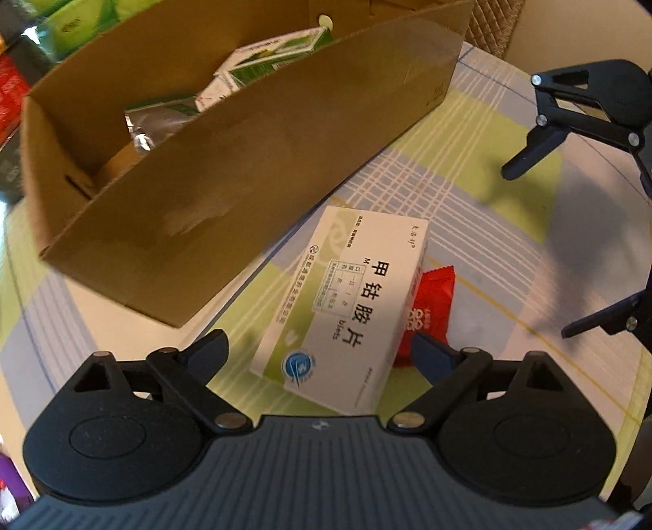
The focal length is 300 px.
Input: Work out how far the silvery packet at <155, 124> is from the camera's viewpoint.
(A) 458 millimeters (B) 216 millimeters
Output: B
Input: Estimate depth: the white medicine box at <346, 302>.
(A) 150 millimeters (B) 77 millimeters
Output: A
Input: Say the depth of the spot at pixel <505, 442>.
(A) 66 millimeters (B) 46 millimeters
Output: B
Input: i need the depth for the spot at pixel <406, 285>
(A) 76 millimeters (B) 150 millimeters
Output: B
